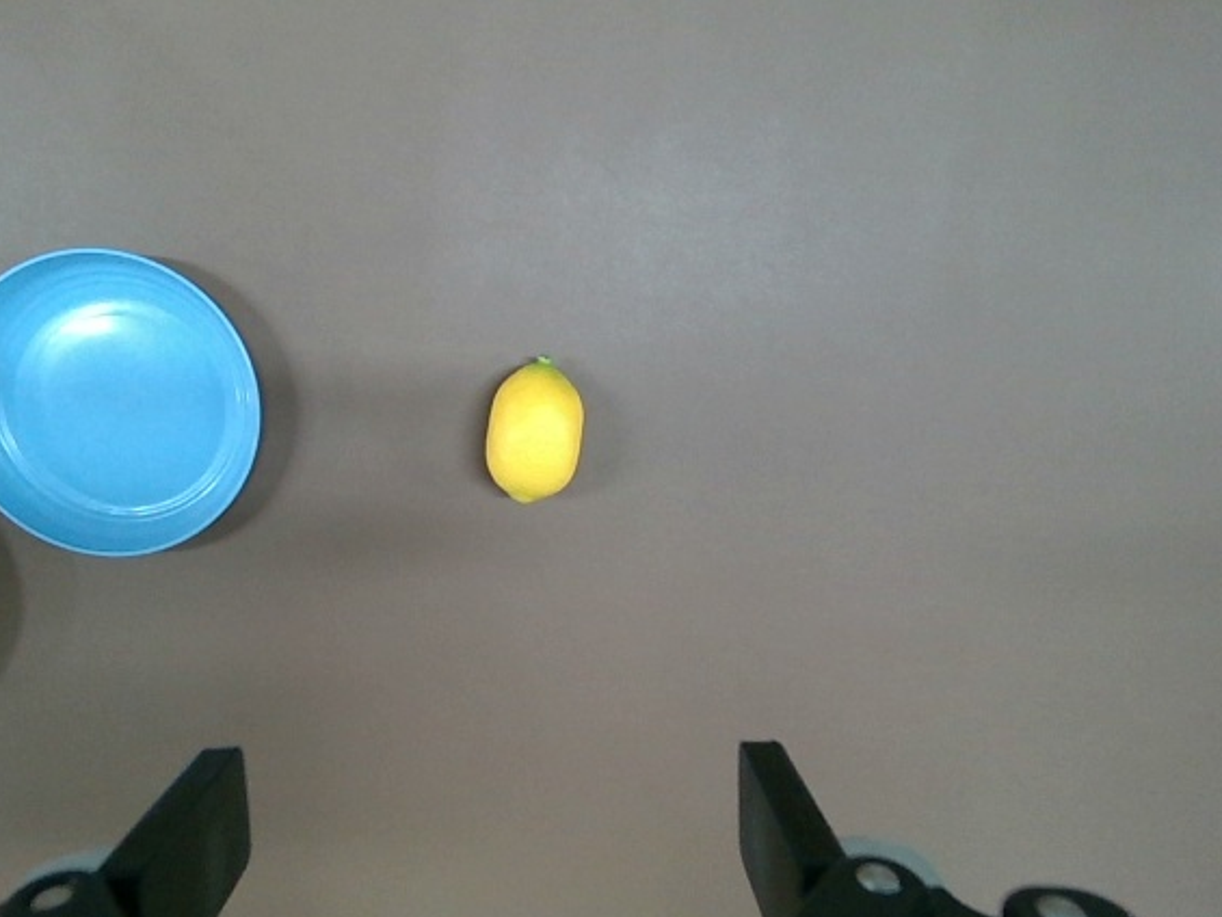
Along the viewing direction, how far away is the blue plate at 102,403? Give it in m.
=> Approximately 0.549 metres.
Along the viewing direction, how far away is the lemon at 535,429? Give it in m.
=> Approximately 0.506 metres.
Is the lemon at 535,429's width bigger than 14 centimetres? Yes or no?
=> No.
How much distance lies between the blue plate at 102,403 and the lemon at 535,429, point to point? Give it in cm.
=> Approximately 29.0 centimetres.
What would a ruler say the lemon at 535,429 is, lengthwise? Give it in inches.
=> Approximately 3.5 inches.
